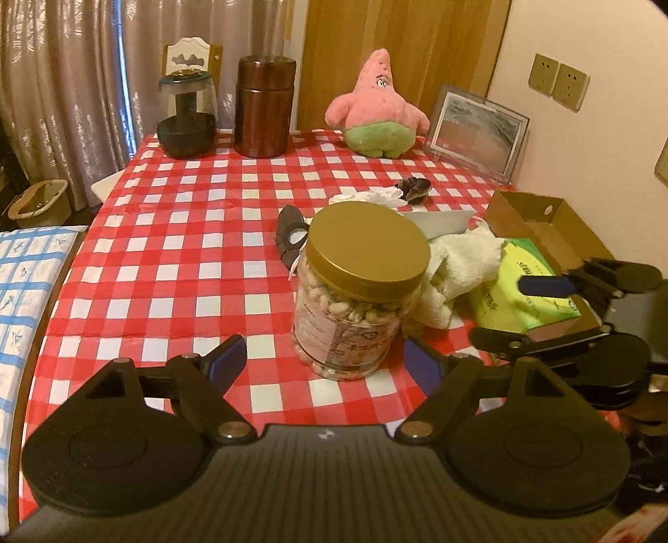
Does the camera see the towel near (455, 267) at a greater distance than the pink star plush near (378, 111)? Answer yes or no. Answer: no
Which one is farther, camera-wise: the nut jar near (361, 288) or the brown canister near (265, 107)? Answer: the brown canister
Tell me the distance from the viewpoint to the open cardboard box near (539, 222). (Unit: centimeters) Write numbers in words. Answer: fifty-three centimetres
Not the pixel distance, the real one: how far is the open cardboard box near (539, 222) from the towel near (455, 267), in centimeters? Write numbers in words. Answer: forty centimetres
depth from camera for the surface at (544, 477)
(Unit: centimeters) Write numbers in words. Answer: four centimetres
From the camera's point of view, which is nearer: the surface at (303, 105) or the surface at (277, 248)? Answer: the surface at (277, 248)
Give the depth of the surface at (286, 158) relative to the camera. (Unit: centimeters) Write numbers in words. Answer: fifty-eight centimetres
